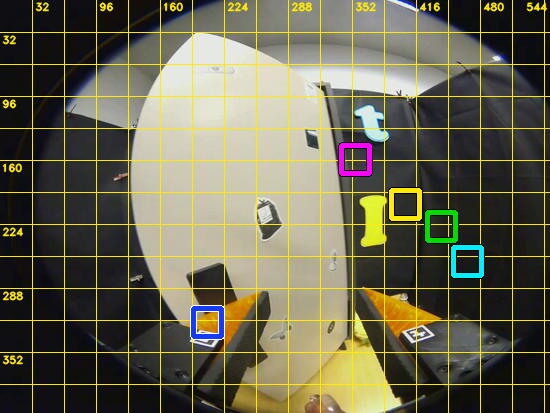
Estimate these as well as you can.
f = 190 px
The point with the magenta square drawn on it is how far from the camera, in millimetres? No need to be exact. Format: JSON {"value_mm": 845}
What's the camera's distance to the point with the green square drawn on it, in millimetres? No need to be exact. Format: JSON {"value_mm": 652}
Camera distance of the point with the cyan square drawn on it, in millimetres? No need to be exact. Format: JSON {"value_mm": 466}
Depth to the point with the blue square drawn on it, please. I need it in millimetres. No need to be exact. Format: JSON {"value_mm": 91}
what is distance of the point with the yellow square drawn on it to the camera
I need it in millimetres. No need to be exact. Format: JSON {"value_mm": 801}
